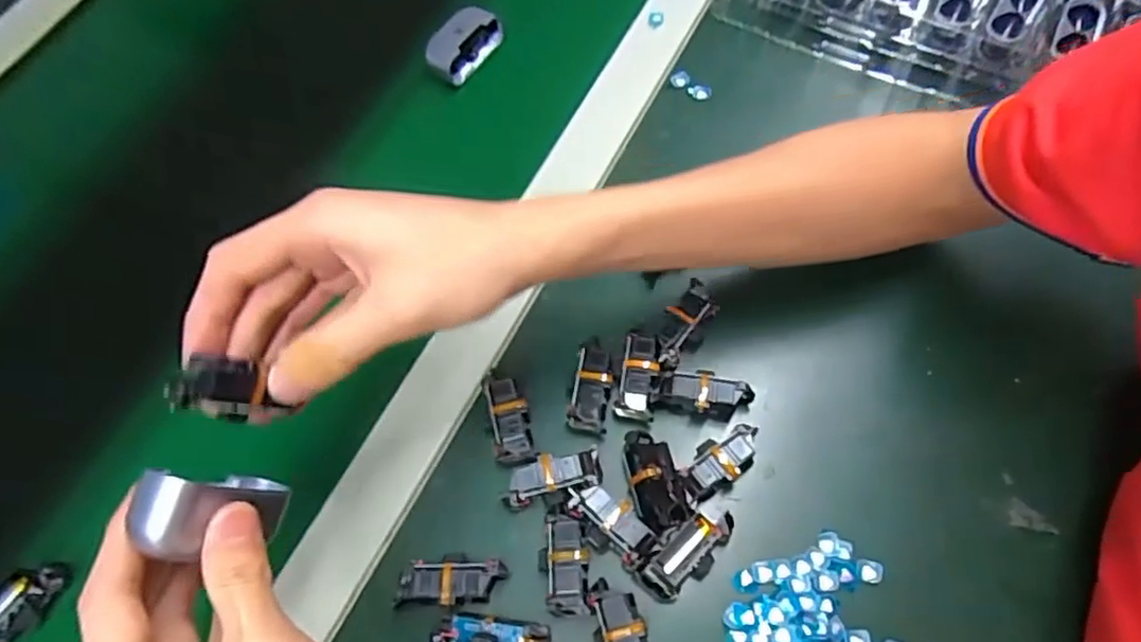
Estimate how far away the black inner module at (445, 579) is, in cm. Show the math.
Edges: (400, 578), (506, 578)
True span ≈ 5.4 cm
Apparent span = 506 − 400 = 106 px
Focal length ≈ 680 px
Depth = focal length × true span / apparent span = 680 × 5.4 / 106 = 34.6 cm
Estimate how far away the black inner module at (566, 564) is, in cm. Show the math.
Edges: (566, 514), (566, 616)
True span ≈ 5.2 cm
Apparent span = 616 − 514 = 102 px
Depth = focal length × true span / apparent span = 680 × 5.2 / 102 = 34.7 cm
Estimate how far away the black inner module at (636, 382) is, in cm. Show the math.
Edges: (645, 335), (629, 421)
True span ≈ 4.9 cm
Apparent span = √((645 − 629)² + (421 − 335)²) = 87 px
Depth = focal length × true span / apparent span = 680 × 4.9 / 87 = 38.3 cm
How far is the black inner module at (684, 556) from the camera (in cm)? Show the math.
Edges: (647, 591), (729, 512)
True span ≈ 5.7 cm
Apparent span = √((729 − 647)² + (591 − 512)²) = 114 px
Depth = focal length × true span / apparent span = 680 × 5.7 / 114 = 34.0 cm
